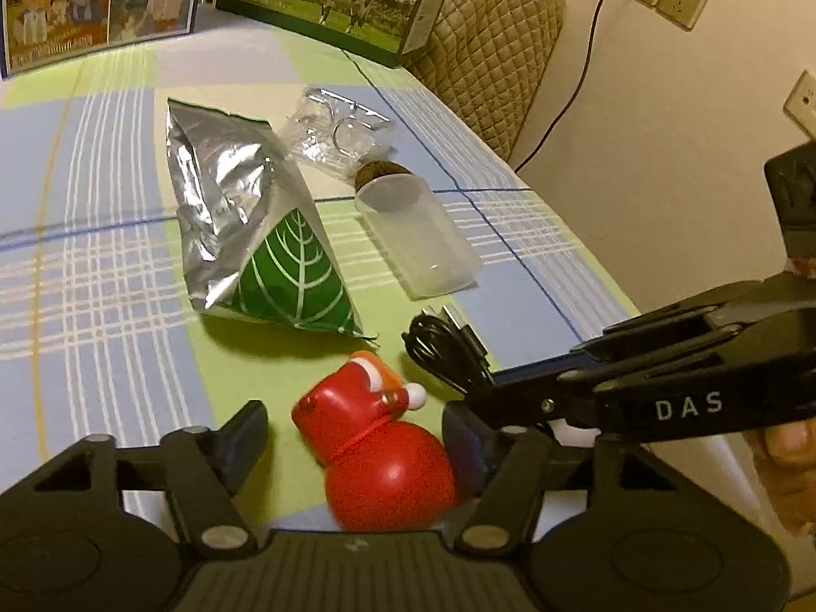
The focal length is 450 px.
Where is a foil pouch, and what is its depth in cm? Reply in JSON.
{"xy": [248, 221], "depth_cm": 20.7}
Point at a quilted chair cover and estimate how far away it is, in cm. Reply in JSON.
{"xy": [494, 36], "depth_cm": 68.6}
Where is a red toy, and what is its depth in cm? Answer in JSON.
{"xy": [374, 449], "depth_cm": 14.0}
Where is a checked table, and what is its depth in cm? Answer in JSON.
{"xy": [39, 281], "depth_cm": 18.8}
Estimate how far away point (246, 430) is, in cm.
12.7
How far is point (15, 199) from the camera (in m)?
0.214
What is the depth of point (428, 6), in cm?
45.2
